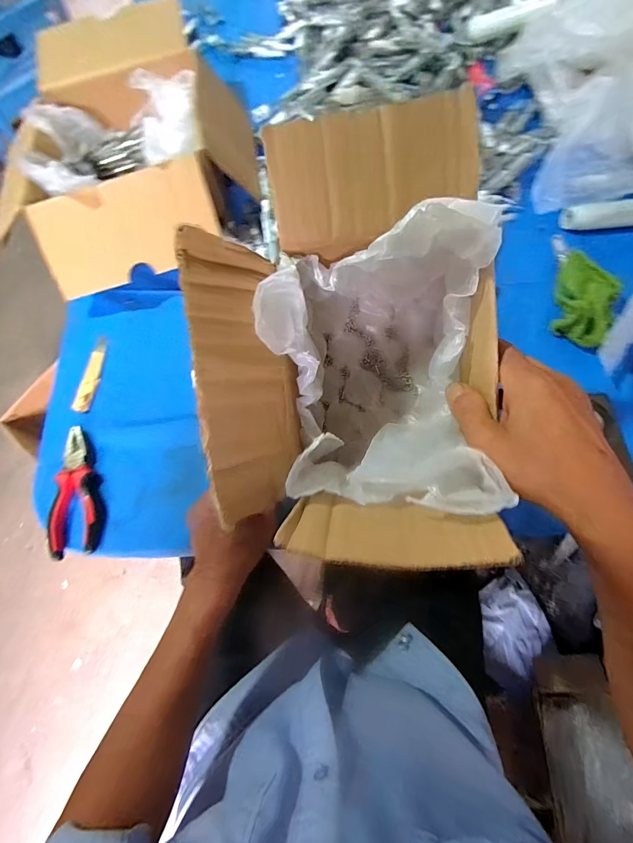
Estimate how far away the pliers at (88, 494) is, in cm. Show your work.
Edges: (80, 426), (54, 560)
True span across the view: about 16.6 cm
Span in pixels = sqrt((80 - 54)^2 + (560 - 426)^2) = 136 px
Focal length: about 370 px
Distance = focal length * true span / span in pixels = 370 * 16.6 / 136 = 45.2 cm
